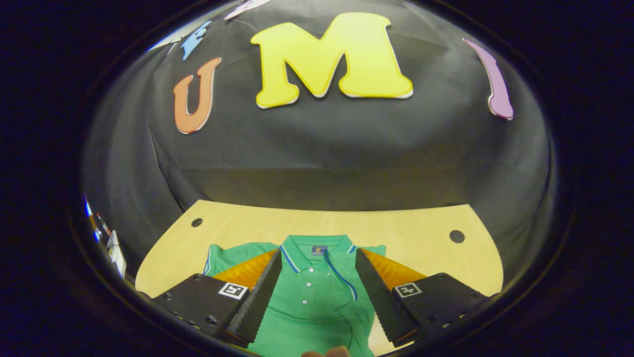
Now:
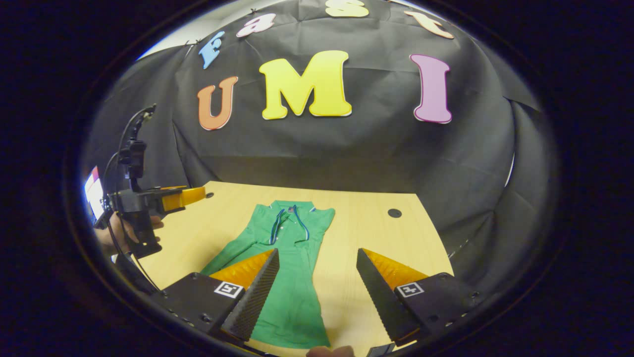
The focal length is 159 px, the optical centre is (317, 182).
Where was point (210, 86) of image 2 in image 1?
[188, 77]
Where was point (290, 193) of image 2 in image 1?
[308, 219]
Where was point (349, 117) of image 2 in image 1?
[410, 101]
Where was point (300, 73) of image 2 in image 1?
[318, 36]
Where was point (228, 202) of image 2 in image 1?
[222, 233]
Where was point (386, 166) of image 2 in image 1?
[448, 176]
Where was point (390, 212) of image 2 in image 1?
[452, 235]
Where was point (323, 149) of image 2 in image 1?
[367, 153]
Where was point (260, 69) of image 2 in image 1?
[253, 40]
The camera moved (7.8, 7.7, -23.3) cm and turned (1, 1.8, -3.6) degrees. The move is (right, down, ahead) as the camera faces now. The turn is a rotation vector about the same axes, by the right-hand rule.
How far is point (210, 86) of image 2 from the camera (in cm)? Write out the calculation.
Match in image 1: (188, 77)
Lens distortion: too large to triangulate
Depth ~ 50.3 cm
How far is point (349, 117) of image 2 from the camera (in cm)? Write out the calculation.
Match in image 1: (410, 101)
Lens distortion: too large to triangulate
Depth ~ 48.3 cm
